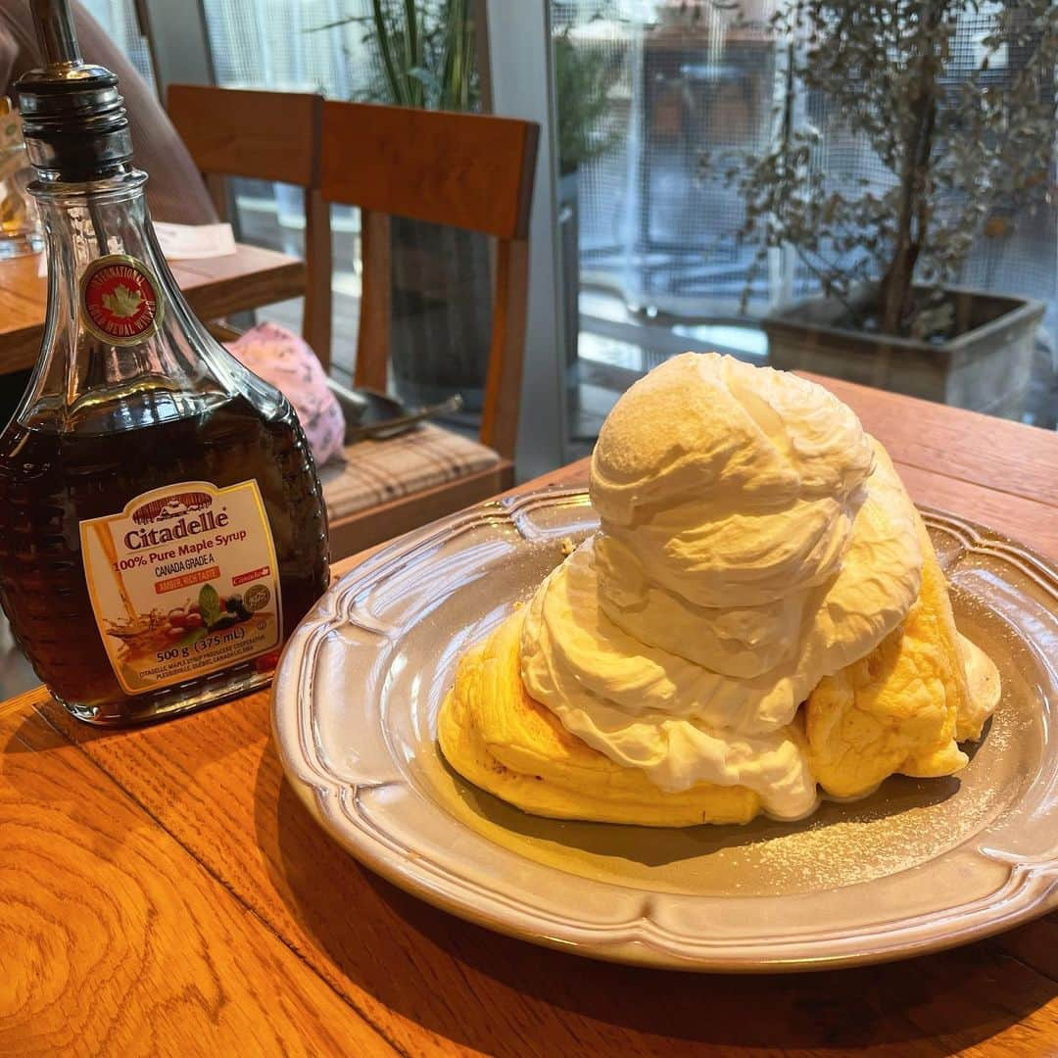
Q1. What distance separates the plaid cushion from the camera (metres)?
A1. Around 1.93 m.

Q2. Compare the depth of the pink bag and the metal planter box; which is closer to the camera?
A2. The pink bag.

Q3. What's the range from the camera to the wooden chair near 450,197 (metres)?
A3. Around 1.99 m.

